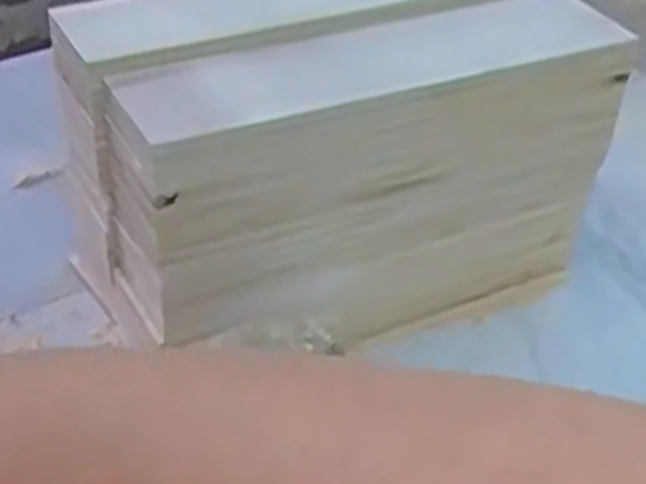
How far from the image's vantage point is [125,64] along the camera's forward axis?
1.977 feet

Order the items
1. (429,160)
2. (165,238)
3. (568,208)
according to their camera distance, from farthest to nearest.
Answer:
(568,208), (429,160), (165,238)

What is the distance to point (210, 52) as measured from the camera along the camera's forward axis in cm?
60.1

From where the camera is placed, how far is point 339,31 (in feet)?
2.13

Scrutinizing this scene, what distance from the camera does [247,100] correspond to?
0.57m

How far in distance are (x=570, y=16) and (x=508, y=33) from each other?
0.05 metres

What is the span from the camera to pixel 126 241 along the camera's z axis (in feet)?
2.17

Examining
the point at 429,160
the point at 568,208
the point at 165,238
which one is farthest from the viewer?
the point at 568,208

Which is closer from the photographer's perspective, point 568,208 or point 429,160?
point 429,160

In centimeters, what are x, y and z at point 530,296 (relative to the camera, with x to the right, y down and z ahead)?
(15.6, 4.2, 75.6)

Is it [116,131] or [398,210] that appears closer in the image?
[116,131]

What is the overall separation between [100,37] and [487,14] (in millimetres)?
264

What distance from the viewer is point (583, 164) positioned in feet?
2.36

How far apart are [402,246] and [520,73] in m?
0.14

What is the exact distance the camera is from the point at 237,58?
0.60 metres

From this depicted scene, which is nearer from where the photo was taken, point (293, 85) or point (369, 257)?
point (293, 85)

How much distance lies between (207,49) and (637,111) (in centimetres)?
57.4

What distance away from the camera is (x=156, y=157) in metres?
0.54

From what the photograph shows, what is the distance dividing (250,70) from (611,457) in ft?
1.61

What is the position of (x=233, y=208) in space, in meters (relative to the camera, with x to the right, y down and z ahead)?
(-0.053, -0.019, 0.583)

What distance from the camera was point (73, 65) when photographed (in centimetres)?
62.8

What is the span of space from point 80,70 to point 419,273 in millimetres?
275

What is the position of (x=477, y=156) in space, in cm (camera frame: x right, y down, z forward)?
(10.2, -5.6, 67.2)
